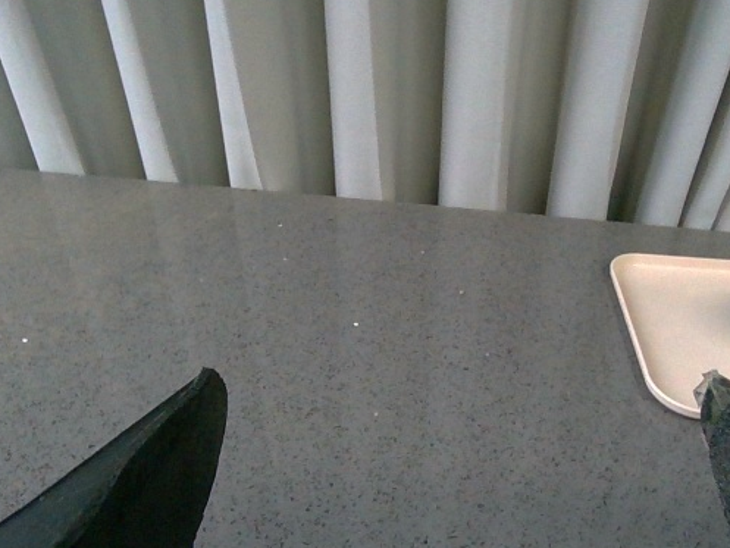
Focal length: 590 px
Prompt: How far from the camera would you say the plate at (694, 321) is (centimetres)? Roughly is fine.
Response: 50

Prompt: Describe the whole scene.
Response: A speckled grey surface fills most of the view, with a pale peach tray partly visible at the right. Light grey pleated curtains hang behind it. Dark gripper fingers show at the lower left and right edges.

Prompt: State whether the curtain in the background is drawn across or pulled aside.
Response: Drawn across

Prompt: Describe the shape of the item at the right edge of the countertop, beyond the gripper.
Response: Rectangular with rounded corners

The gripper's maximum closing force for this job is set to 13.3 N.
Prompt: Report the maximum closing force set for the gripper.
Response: The maximum closing force is set to 13.3 N.

